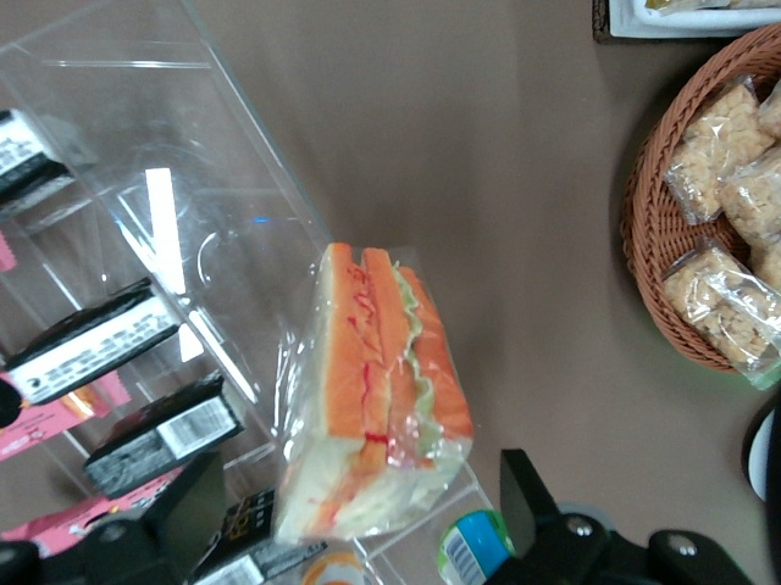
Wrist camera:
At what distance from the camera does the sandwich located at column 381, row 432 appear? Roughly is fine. The z-distance from the camera to the sandwich located at column 381, row 432 is 13 centimetres.
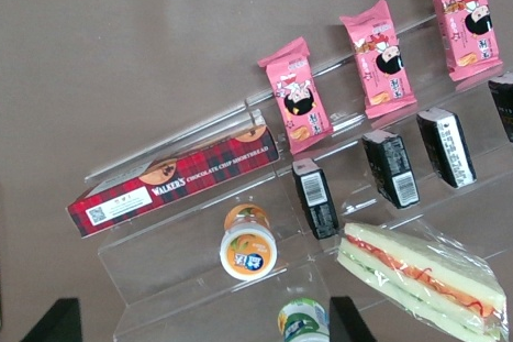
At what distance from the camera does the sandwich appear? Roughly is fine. The z-distance from the camera to the sandwich is 35 centimetres.
